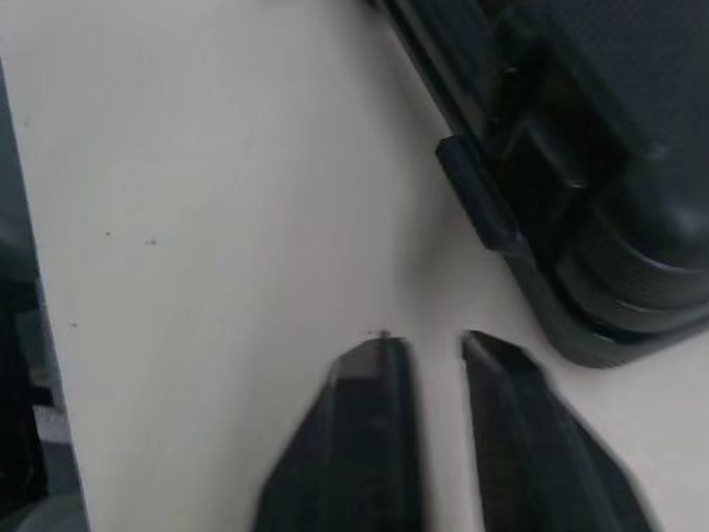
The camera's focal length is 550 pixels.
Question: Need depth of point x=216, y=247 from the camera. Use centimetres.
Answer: 15.3 centimetres

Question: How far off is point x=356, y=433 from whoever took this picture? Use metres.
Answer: 0.065 metres

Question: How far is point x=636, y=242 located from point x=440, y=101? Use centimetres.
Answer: 7.9 centimetres

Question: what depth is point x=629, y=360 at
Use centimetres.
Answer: 12.1 centimetres

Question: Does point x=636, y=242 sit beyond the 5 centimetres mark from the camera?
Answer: Yes

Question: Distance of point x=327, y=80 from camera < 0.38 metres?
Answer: Yes

